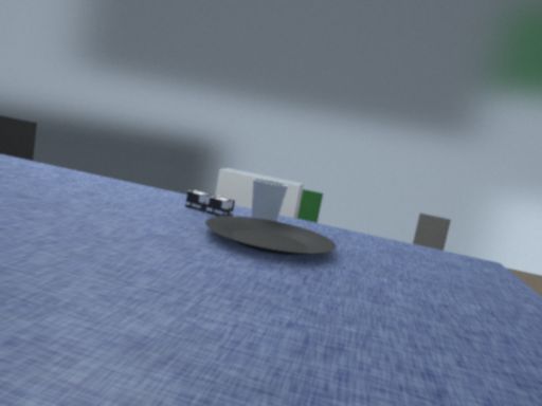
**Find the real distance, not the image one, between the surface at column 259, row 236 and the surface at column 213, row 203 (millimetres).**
~200 millimeters

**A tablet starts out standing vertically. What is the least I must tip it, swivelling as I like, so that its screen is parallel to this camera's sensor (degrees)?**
~8°

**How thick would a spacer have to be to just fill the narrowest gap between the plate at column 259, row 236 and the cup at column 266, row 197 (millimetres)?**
~20 millimeters

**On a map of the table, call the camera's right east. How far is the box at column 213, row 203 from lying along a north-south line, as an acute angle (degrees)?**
~67°

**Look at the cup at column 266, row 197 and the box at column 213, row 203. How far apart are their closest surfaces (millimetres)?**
~43 millimeters

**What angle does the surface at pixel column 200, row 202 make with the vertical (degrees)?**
~0°

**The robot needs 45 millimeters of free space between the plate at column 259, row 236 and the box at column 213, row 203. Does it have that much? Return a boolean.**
True

